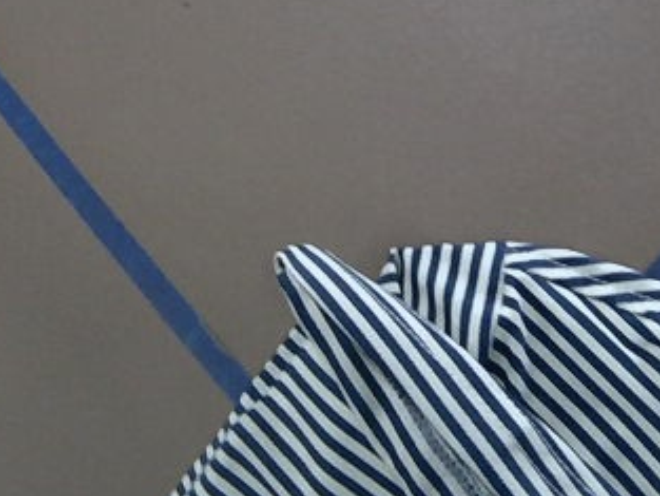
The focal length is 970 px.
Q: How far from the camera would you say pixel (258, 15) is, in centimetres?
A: 34.0 centimetres
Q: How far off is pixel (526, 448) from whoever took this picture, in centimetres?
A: 26.6 centimetres
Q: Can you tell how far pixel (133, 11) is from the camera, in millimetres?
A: 360 millimetres
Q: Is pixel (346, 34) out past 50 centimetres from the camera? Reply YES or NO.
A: NO
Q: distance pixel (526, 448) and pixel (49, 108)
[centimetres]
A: 21.4 centimetres
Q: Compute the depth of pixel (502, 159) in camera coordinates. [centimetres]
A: 29.7 centimetres
